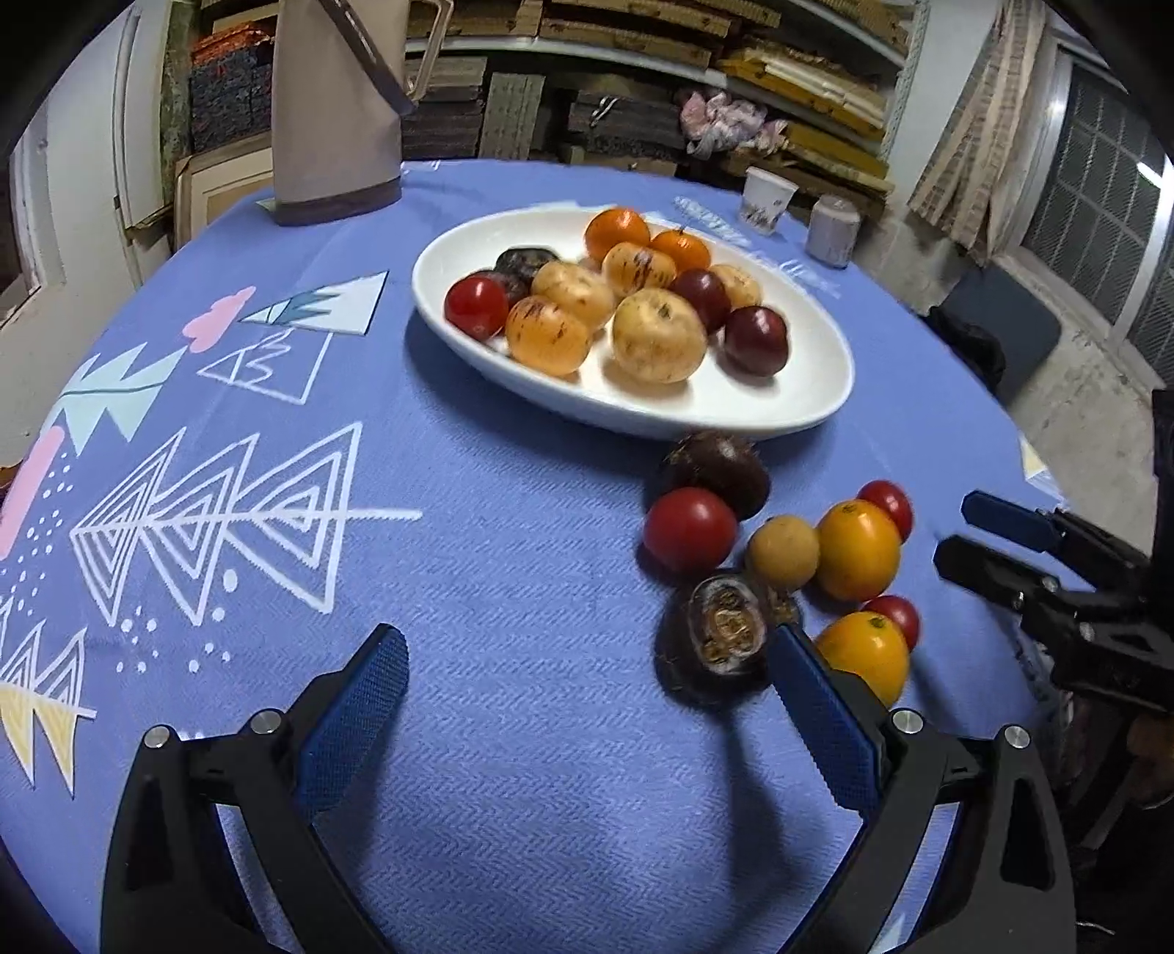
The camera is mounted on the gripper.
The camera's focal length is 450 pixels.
What's smaller in real life, the red tomato at pixel (690, 528) or the paper cup?
red tomato

The white oval plate at pixel (813, 385) stays put; if you carried the tall beige thermos jug there, would you move it right or left across the image?
right

To get the tall beige thermos jug over to the red tomato at pixel (690, 528), would it have to go right or left in the image?
right

Would getting the white oval plate at pixel (813, 385) to the red tomato at pixel (690, 528) involve moving it closer to the camera or farther from the camera?
closer

Direction in the image for moving the white oval plate at pixel (813, 385) to the tall beige thermos jug? Answer up or down.
up

left or right: which way must the paper cup shift to be centred horizontally in the frame?
left

